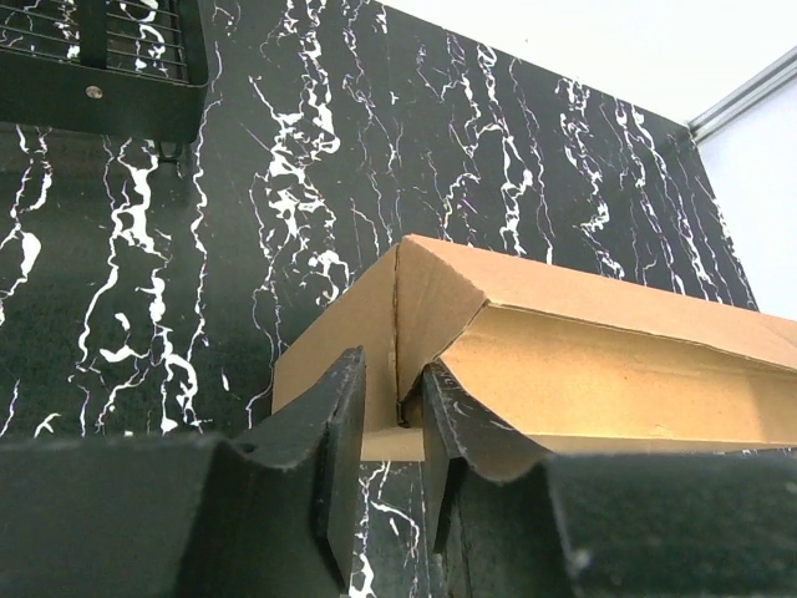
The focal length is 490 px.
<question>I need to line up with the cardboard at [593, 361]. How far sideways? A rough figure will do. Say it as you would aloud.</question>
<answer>Right: eight centimetres.</answer>
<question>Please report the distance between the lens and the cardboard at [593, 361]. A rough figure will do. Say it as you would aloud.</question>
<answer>Nineteen centimetres.</answer>
